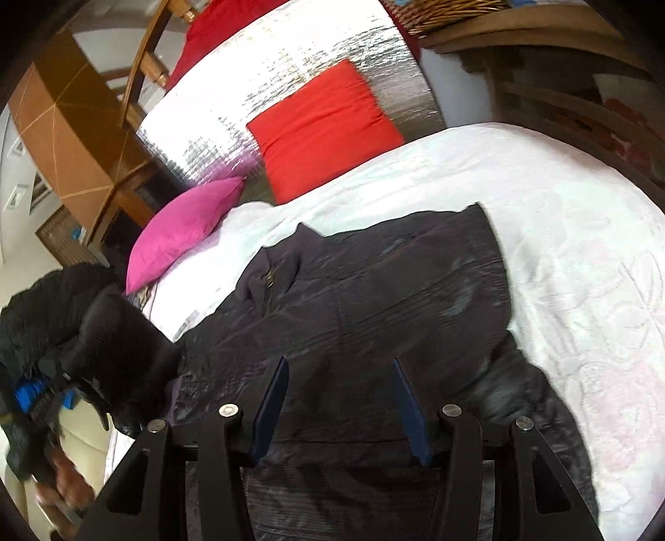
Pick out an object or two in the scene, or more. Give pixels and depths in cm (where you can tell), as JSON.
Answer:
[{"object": "pink pillow", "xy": [183, 233], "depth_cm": 48.7}, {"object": "red cushion", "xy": [324, 125], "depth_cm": 58.6}, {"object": "silver foil headboard", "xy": [270, 83], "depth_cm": 60.4}, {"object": "white bedspread", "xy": [561, 217]}, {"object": "dark padded jacket", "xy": [374, 316], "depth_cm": 20.7}, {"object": "lifted sleeve", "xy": [125, 333]}]

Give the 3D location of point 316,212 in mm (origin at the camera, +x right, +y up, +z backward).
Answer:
(-38, 149, -458)

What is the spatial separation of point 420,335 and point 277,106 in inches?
32.22

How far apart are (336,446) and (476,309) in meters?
0.13

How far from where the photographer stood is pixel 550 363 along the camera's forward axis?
0.437 ft

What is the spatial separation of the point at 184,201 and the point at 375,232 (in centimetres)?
57.2

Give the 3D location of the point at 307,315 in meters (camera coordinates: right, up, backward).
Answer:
(-0.030, -0.023, -0.258)

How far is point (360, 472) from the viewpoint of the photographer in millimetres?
137

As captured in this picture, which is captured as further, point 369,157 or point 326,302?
point 369,157

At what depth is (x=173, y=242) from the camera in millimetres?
494

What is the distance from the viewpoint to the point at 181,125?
659mm

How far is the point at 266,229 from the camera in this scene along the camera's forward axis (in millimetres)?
540

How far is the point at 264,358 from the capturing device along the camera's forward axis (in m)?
0.25

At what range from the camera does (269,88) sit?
61.6 centimetres

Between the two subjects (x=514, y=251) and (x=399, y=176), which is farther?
(x=399, y=176)

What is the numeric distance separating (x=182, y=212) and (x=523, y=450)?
69.7cm

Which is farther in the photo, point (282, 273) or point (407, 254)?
point (282, 273)

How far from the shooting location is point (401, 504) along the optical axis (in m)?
0.11
